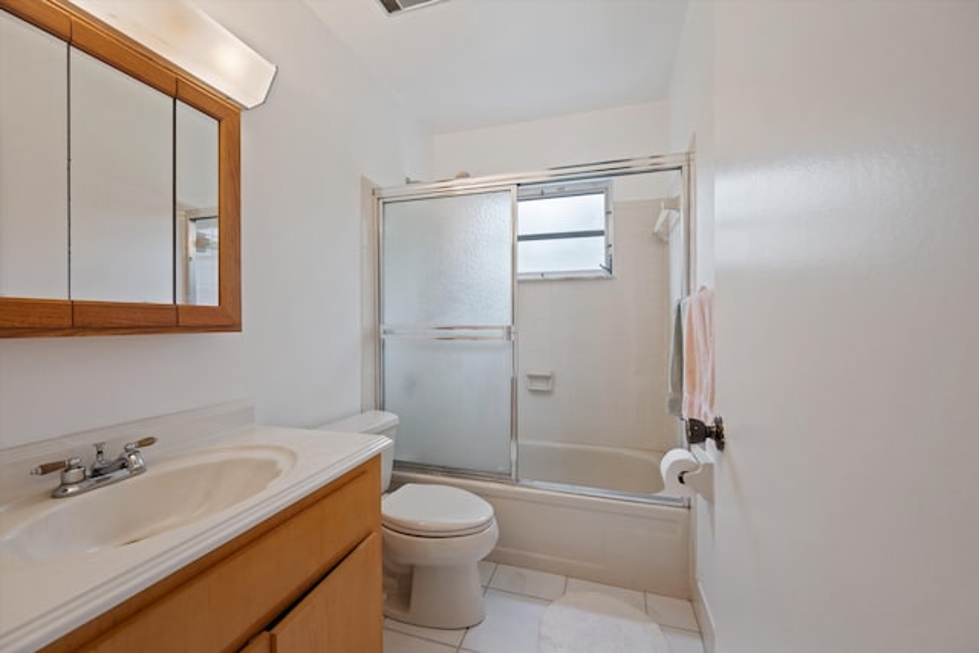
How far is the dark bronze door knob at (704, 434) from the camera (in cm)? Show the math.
Edges: (686, 434), (724, 434)
Physical span ~ 8.6 cm
Apparent span = 724 - 686 = 38 px
Focal length ~ 390 px
Distance = focal length * physical span / apparent span = 390 * 8.6 / 38 = 88.3 cm
